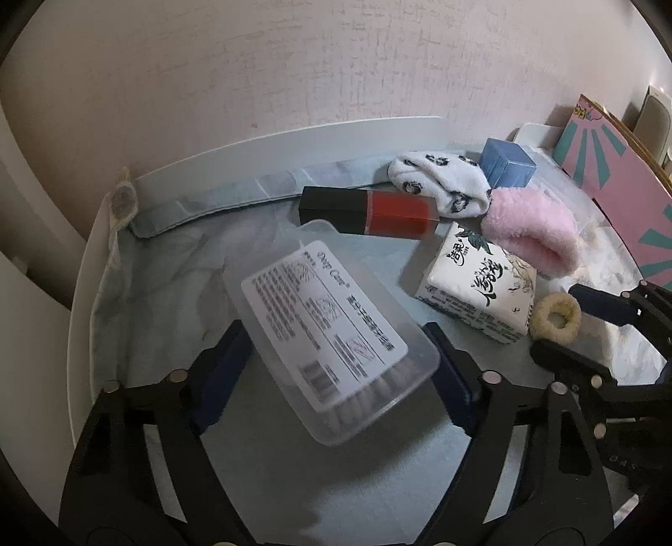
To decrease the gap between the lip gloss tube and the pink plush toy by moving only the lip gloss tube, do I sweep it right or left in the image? right
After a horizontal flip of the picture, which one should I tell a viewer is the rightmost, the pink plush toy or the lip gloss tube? the lip gloss tube
